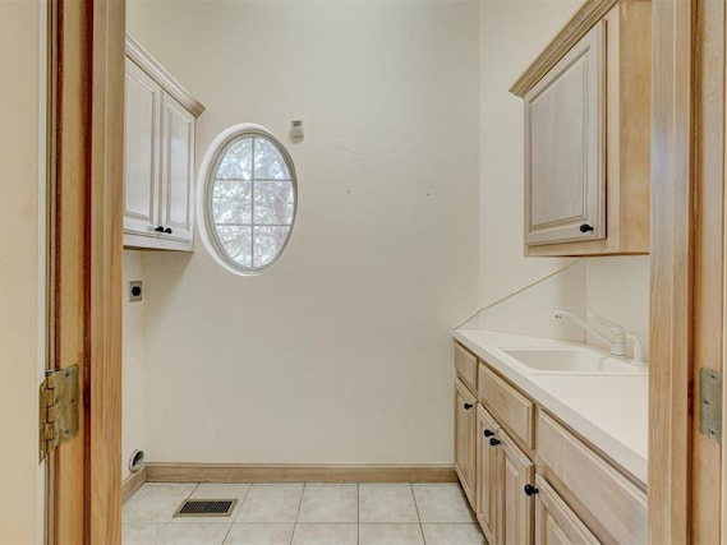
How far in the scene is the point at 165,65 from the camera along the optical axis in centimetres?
258

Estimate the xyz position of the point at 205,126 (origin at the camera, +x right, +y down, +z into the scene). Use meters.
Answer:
(-0.96, -0.88, 2.60)

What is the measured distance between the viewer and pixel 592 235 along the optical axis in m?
1.52

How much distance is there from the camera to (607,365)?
174cm

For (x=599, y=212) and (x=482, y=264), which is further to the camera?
(x=482, y=264)

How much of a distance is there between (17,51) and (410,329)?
2293mm

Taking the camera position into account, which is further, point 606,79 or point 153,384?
point 153,384

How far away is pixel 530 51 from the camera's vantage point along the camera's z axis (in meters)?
2.35

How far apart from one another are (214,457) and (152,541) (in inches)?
22.9

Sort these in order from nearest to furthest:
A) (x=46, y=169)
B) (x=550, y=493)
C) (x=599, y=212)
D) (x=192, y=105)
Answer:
(x=46, y=169) → (x=550, y=493) → (x=599, y=212) → (x=192, y=105)

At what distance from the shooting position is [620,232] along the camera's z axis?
1.42m

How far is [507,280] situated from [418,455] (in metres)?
1.17

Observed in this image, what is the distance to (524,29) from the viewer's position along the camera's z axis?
2.39 m

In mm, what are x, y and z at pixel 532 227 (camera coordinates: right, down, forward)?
(775, -205, 1964)

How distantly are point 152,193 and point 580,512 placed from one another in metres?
2.11

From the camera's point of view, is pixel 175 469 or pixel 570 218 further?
pixel 175 469

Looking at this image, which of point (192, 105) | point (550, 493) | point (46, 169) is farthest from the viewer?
point (192, 105)

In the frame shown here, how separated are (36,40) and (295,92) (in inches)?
88.5

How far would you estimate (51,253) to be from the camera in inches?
21.2

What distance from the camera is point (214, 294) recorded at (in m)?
2.60

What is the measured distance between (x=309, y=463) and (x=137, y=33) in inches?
107

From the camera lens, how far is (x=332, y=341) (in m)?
2.60

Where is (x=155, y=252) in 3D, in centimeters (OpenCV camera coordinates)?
(-125, -12, 257)
